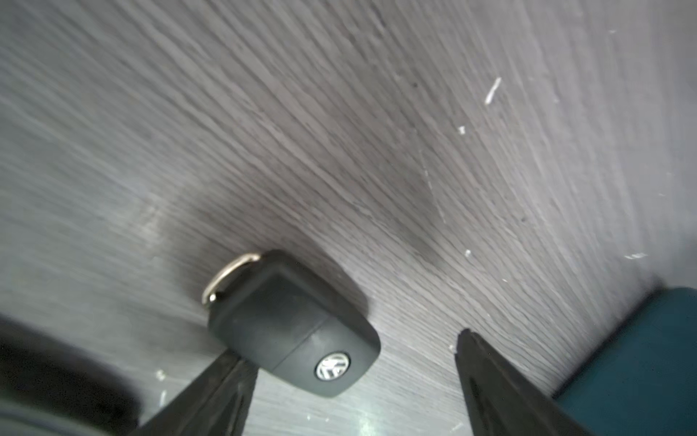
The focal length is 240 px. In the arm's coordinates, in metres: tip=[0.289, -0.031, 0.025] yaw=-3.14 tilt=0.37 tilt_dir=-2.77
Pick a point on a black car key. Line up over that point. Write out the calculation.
Black car key: pixel (279, 318)
Spot straight below the gripper: (353, 348)
Error right in the image ≈ -0.026 m
Error up in the image ≈ 0.024 m
Image right, in the arm's axes = (cos(yaw), sin(yaw)) = (cos(-3.14), sin(-3.14)) = (-1.000, -0.002)
Image up, in the arm's axes = (-sin(yaw), cos(yaw)) = (0.002, -1.000)
Move = error right × image right + error up × image up = -0.026 × (-1.000, -0.002) + 0.024 × (0.002, -1.000) = (0.026, -0.024) m
Target = tip + move = (0.289, -0.031) + (0.026, -0.024) = (0.315, -0.055) m
Distance to move = √(0.026² + (-0.024)²) = 0.035 m
Lined up before moving (within 0.02 m)? 0.035 ≥ 0.02, so no
